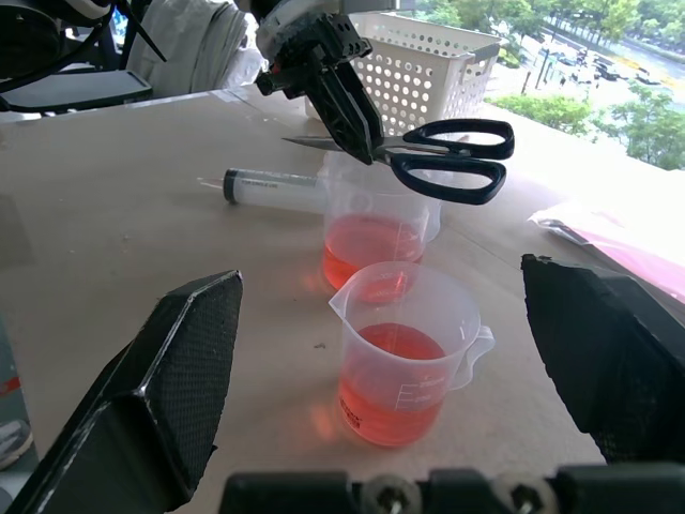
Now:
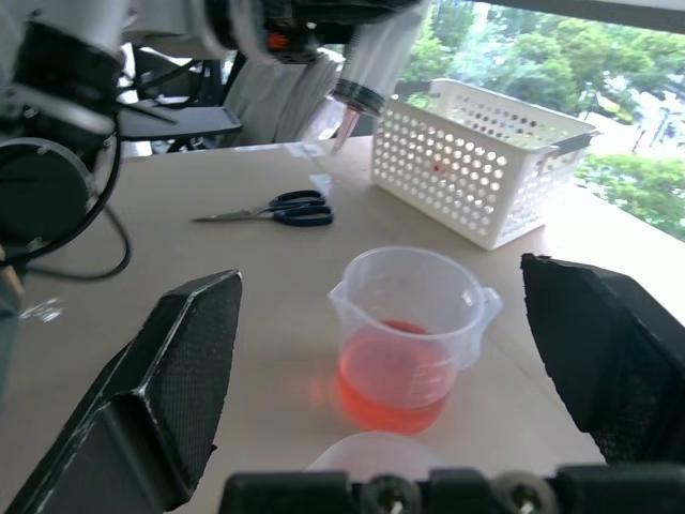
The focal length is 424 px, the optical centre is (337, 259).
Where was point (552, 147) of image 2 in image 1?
[470, 54]
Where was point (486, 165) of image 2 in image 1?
[415, 78]
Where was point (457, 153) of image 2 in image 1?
[387, 72]
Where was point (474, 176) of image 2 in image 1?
[405, 91]
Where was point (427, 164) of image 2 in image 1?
hidden
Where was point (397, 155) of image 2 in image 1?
hidden
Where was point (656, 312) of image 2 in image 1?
on the gripper
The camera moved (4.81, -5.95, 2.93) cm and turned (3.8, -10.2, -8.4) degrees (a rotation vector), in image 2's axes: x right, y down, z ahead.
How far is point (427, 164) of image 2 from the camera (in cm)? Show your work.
In image 1: hidden, so can't triangulate
Estimated depth ≈ 53.6 cm
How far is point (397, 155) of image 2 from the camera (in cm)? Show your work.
In image 1: hidden, so can't triangulate
Estimated depth ≈ 58.1 cm
